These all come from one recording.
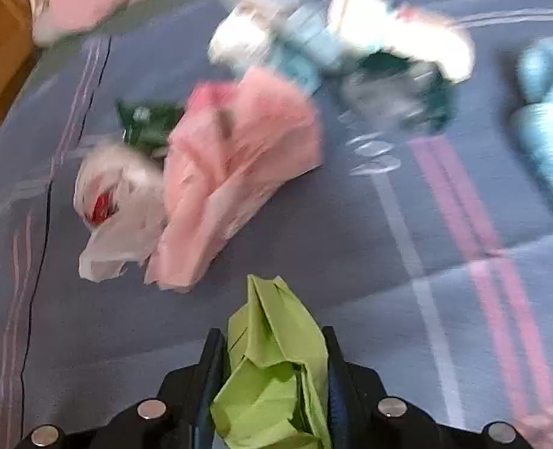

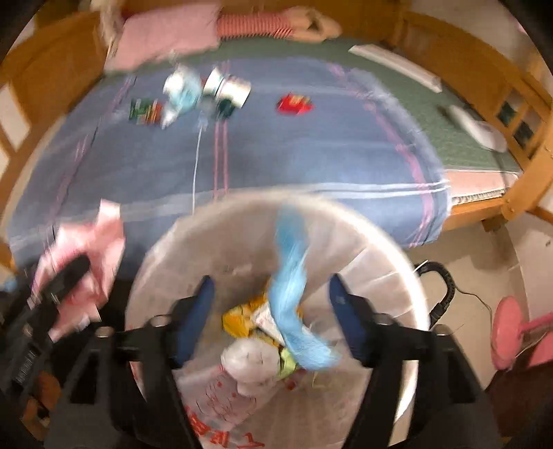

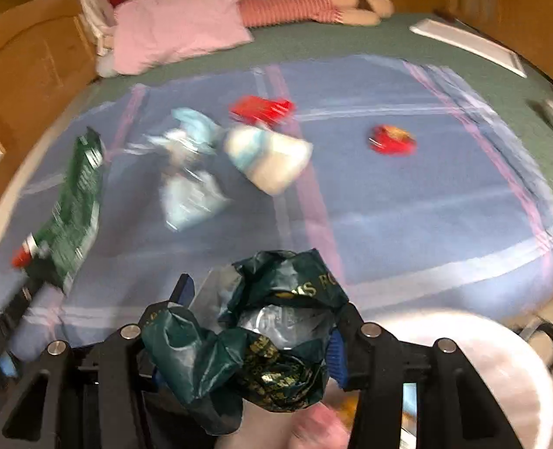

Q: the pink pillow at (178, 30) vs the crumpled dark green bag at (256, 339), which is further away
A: The pink pillow sits farther back.
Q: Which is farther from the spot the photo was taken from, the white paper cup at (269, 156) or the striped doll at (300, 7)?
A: The striped doll is more distant.
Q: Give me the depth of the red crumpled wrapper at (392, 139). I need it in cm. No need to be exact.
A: Depth: 32 cm.
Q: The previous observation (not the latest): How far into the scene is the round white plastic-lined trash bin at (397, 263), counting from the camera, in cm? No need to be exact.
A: Around 15 cm.
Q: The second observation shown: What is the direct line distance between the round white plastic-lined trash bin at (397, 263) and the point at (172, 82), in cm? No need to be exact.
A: I get 45 cm.
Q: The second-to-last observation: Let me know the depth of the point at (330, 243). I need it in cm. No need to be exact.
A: Roughly 19 cm from the viewpoint.
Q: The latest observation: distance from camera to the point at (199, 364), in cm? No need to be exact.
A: I'd say 7 cm.
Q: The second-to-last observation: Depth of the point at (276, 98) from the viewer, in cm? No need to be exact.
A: About 39 cm from the camera.
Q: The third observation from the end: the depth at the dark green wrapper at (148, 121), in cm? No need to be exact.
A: Looks like 26 cm.
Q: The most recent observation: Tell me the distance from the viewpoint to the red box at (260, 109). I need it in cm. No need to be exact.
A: 41 cm or so.
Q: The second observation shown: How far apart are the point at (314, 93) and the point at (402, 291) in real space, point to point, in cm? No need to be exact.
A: Estimated: 45 cm.
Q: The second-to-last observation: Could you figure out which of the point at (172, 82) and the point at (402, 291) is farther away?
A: The farther one is the point at (172, 82).
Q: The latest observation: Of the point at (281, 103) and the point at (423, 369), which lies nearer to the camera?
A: The point at (423, 369) is nearer.
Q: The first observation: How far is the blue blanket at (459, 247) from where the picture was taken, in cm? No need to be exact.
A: The blue blanket at (459, 247) sits about 17 cm away.
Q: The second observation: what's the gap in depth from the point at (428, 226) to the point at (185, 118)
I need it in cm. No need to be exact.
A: The point at (185, 118) is farther by 5 cm.
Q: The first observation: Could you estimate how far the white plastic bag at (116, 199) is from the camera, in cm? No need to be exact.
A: About 19 cm from the camera.
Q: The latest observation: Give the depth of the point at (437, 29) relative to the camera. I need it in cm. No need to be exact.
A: The point at (437, 29) sits about 78 cm away.
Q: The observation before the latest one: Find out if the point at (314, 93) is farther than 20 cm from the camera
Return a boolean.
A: true
